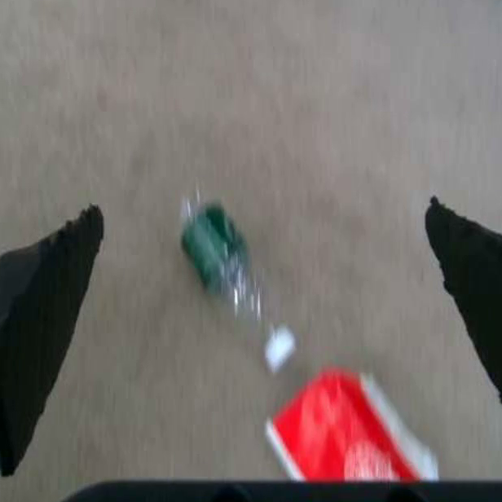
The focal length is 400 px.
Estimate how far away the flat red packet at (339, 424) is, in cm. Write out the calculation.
True size ≈ 12.5 cm
Endpoints: (266, 424), (404, 424)
Size in the image = 404 - 266 = 138 px
Distance = focal length * true size / size in the image = 400 * 12.5 / 138 = 36.2 cm
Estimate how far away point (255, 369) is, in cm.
42.5
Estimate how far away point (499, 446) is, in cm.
41.3
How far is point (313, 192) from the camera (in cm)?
56.2
